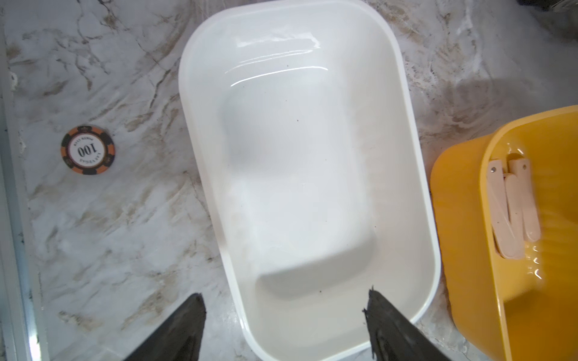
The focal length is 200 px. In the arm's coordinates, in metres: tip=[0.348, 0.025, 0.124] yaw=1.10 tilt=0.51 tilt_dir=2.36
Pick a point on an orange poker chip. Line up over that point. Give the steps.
Orange poker chip: at (88, 149)
Going straight down, the gripper lands at: (266, 242)
Gap right in the image ≈ -0.156 m
Gap up in the image ≈ 0.083 m
Image right, in the arm's axes = (cos(yaw), sin(yaw)) = (cos(1.10), sin(1.10)) = (0.454, 0.891)
Image up, in the arm's axes = (-sin(yaw), cos(yaw)) = (-0.891, 0.454)
Move = gap right * image right + gap up * image up = -0.156 * (0.454, 0.891) + 0.083 * (-0.891, 0.454) = (-0.145, -0.101) m
New position = tip + move = (0.348, 0.025) + (-0.145, -0.101) = (0.203, -0.076) m
Length of the move = sqrt((-0.145)^2 + (-0.101)^2) = 0.177 m
Lined up before the move (within 0.02 m)? 0.177 >= 0.02, so no
